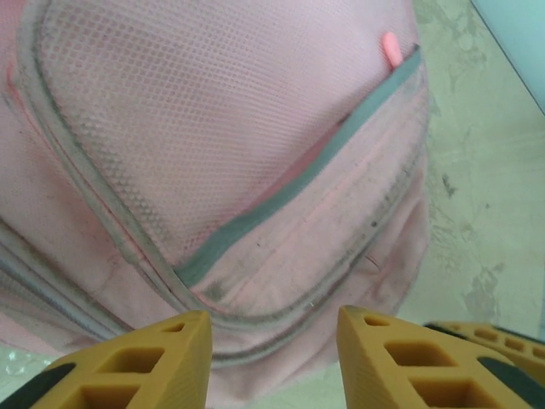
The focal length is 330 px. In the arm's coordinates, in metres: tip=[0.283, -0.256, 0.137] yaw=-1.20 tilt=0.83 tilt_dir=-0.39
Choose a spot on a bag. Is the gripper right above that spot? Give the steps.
Bag: at (216, 157)
Spot straight below the gripper: (213, 304)
Offset right in the image ~ -0.003 m
Offset up in the image ~ 0.054 m
Image right, in the arm's axes = (cos(yaw), sin(yaw)) = (cos(-1.20), sin(-1.20)) = (0.362, -0.932)
Image up, in the arm's axes = (-sin(yaw), cos(yaw)) = (0.932, 0.362)
Move = offset right * image right + offset up * image up = -0.003 * (0.362, -0.932) + 0.054 * (0.932, 0.362) = (0.049, 0.022) m
Target = tip + move = (0.283, -0.256) + (0.049, 0.022) = (0.332, -0.234) m
Distance to move = sqrt(0.049**2 + 0.022**2) = 0.054 m
Lined up (within 0.02 m)? 0.054 >= 0.02, so no
